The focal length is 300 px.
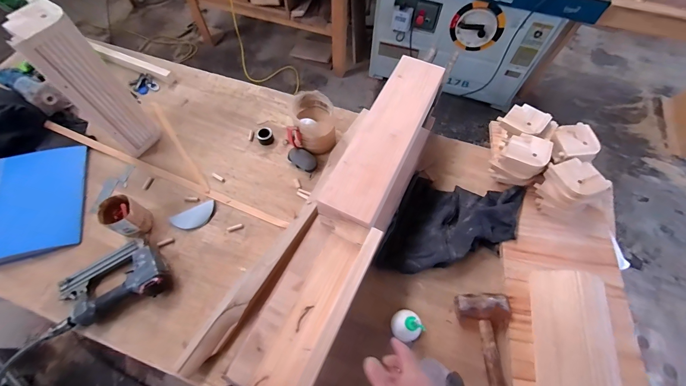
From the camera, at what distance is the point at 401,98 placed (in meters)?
0.73

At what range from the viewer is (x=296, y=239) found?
0.73 metres

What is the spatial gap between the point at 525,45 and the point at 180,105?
157.7 centimetres

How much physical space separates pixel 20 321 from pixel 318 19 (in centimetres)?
202.2

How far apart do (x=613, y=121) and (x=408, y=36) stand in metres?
1.42

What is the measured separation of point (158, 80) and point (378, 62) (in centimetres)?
125.7

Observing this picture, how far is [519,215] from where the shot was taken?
2.494 feet

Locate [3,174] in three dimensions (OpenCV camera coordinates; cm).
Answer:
(-86.0, -4.8, 75.6)

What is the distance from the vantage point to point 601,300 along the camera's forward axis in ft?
1.94

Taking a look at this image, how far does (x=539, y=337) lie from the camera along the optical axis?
61.4cm

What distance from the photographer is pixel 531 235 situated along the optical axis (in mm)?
734

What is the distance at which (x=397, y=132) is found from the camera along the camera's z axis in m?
0.69

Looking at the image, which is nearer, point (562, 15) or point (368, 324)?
point (368, 324)

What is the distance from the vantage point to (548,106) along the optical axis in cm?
206.9

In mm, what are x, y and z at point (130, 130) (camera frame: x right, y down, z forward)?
(-586, -173, 822)

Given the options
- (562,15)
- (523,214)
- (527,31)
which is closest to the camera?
(523,214)

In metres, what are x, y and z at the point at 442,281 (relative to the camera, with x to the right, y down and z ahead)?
(0.234, 0.209, 0.706)

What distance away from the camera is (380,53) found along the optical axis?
177.4 cm

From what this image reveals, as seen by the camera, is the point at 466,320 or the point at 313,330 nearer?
the point at 313,330

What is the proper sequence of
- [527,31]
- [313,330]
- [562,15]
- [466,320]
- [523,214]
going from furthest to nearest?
[527,31] > [562,15] > [523,214] > [466,320] > [313,330]

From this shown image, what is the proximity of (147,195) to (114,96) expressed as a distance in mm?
261

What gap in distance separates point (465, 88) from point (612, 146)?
39.35 inches

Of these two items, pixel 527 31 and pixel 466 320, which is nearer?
pixel 466 320
